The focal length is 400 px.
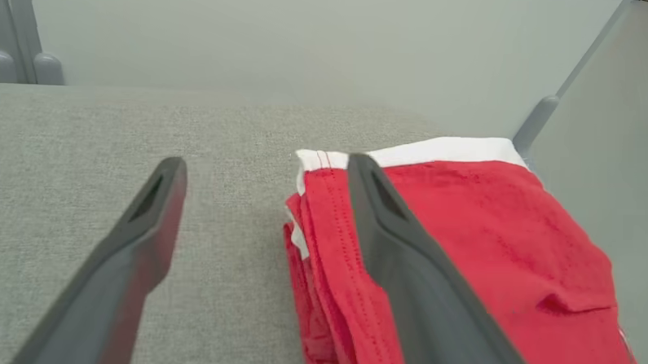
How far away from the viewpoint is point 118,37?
55.6 cm

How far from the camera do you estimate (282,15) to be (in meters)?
0.60

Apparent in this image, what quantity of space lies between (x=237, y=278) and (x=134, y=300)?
0.17m

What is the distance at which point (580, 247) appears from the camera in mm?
236

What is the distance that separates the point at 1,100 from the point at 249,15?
0.39 m

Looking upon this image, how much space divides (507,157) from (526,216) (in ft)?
0.14

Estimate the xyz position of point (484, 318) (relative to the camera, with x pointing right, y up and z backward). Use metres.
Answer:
(0.025, -0.022, -0.072)

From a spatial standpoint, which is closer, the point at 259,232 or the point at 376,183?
the point at 376,183

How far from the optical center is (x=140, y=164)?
278mm

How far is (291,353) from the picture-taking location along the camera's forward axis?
222 mm

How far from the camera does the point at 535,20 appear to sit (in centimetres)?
73.4

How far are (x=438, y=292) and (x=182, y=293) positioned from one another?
18.1 centimetres

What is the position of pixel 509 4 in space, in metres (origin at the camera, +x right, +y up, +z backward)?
(0.304, 0.295, -0.695)

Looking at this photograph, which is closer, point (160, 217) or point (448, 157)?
point (160, 217)

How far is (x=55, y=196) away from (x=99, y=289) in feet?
0.71

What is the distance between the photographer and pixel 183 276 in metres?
0.23

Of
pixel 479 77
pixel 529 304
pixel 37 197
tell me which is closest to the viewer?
pixel 529 304

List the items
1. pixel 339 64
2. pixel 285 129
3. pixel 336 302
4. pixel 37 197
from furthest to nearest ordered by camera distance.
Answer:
pixel 339 64 > pixel 285 129 > pixel 37 197 > pixel 336 302

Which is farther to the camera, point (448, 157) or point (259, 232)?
point (259, 232)

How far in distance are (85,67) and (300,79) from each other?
361 mm

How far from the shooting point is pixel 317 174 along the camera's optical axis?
21.8 centimetres

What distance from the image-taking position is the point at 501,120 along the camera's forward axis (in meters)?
0.90

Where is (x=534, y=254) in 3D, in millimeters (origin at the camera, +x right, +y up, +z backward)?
(103, -35, -225)
